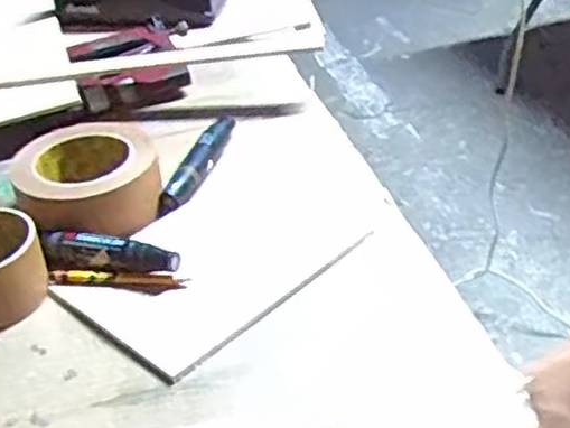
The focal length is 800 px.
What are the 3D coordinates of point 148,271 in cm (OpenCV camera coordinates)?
(-9.6, 4.1, 56.5)

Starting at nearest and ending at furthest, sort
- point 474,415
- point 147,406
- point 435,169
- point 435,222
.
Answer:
point 474,415
point 147,406
point 435,222
point 435,169

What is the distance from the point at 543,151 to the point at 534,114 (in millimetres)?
194

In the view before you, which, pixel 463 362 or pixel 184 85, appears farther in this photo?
pixel 184 85

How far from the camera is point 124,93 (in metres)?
0.80

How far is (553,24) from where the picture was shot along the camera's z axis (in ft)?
8.85

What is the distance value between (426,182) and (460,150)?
0.18 metres

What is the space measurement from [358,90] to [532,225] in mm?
840

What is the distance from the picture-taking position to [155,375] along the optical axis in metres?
0.50

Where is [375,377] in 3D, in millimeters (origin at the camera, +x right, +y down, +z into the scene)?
(53, 94, 468)

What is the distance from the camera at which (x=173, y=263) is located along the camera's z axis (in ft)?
1.84

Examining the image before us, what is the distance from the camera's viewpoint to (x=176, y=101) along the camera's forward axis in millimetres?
807

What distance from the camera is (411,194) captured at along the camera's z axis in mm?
1976

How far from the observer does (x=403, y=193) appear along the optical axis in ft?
6.49

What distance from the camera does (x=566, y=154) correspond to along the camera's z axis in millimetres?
2077

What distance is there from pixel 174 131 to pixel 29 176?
0.630 ft

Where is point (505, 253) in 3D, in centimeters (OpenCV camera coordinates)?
(48.0, 8.7, 176.6)

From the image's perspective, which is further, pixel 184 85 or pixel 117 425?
pixel 184 85

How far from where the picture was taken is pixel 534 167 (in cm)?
201.9

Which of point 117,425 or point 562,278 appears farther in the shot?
point 562,278

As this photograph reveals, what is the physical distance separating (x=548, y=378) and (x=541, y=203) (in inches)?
66.25

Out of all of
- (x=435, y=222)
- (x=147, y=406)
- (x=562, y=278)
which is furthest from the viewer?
(x=435, y=222)

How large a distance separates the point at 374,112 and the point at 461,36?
609 mm
